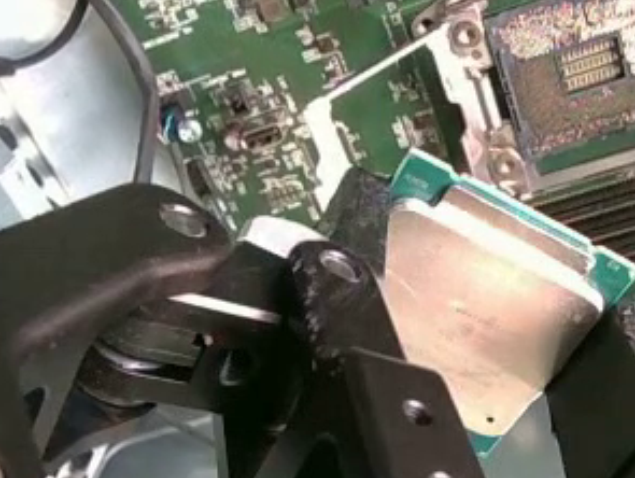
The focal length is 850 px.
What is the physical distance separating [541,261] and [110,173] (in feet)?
0.715

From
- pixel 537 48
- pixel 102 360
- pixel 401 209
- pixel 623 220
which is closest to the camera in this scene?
pixel 102 360

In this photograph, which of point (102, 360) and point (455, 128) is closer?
point (102, 360)

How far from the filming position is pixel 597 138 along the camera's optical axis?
0.285 m

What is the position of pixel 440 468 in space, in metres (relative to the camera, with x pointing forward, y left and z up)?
(0.080, -0.012, -0.022)

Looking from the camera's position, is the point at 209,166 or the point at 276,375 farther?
the point at 209,166

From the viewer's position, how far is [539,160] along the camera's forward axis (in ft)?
0.956

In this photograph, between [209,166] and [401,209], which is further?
[209,166]

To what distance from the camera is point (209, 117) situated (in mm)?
301

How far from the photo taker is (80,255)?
9.8 cm

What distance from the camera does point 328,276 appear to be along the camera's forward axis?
0.115m

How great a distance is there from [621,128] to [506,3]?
57 millimetres

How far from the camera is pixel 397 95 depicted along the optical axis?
0.289 meters

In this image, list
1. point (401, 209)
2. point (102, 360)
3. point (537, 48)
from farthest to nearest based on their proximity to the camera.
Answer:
point (537, 48)
point (401, 209)
point (102, 360)

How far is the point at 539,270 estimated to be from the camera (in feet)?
0.463

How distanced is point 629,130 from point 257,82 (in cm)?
12.5

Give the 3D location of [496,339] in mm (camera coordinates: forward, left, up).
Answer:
(147, -32, -18)

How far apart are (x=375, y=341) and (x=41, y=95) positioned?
0.241 meters

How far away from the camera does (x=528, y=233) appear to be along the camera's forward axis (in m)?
0.142

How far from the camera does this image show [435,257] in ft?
0.468

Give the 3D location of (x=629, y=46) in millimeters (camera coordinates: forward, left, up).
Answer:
(267, -99, 62)

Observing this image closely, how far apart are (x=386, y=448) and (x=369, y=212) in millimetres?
64

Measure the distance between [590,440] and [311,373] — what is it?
56 millimetres
